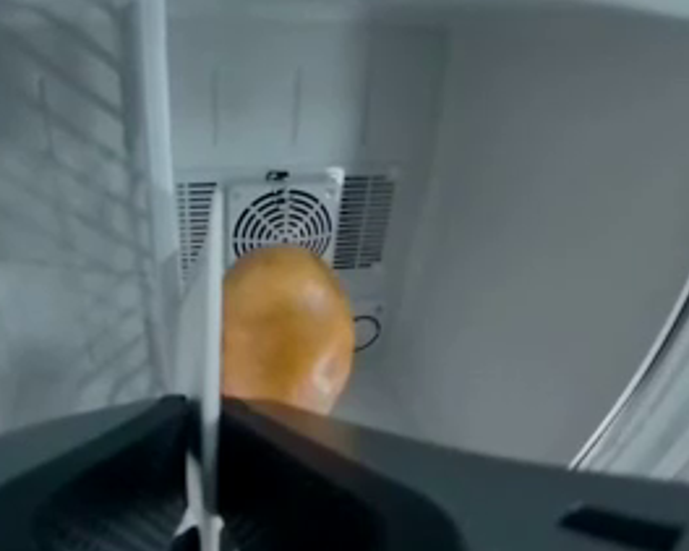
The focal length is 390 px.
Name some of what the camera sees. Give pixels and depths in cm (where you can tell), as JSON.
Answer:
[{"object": "plate", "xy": [155, 168], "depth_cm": 9.2}, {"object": "round fan vent", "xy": [285, 215], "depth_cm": 30.7}, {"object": "food", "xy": [285, 330]}]

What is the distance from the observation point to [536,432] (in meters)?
0.280

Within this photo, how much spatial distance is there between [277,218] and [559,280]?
0.201 metres

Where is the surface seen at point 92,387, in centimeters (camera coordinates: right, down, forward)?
(-23.9, 12.2, 33.6)

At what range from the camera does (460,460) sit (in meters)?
0.081

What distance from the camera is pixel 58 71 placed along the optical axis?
18.6 cm

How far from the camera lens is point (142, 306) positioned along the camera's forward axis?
30.9 cm

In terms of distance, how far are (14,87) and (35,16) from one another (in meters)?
0.051

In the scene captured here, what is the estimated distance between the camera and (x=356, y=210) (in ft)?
1.101

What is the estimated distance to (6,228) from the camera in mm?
223

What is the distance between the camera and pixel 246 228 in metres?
0.300

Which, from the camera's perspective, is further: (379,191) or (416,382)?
(416,382)

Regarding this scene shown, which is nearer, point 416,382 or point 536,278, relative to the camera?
point 536,278

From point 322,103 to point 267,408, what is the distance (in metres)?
0.234

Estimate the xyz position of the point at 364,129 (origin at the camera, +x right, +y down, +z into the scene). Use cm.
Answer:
(1.9, -11.2, 29.8)

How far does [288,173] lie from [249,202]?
38 millimetres

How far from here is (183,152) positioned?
25.4 centimetres

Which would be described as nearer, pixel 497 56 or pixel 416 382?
pixel 497 56
